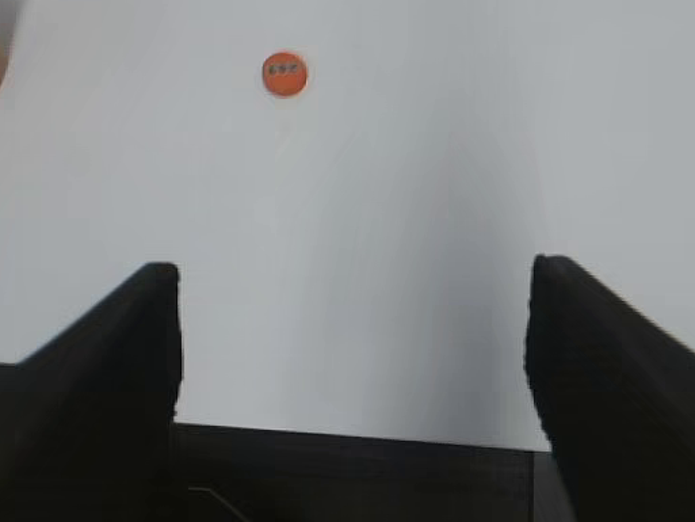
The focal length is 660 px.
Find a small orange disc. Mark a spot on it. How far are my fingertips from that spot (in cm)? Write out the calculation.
Where the fingertips would meet: at (358, 311), depth: about 12.1 cm
Small orange disc: at (282, 73), depth: about 44.5 cm
Forward = object depth - fingertip depth = 44.5 - 12.1 = 32.4 cm
Right of the fingertips: about -5.4 cm
Down from the fingertips: about -9.1 cm
Total distance = sqrt(forward^2 + right^2 + down^2) = sqrt(32.4^2 + (-5.4)^2 + (-9.1)^2) = 34.1 cm
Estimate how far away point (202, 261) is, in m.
0.41
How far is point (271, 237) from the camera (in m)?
0.42
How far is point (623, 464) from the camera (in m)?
0.08
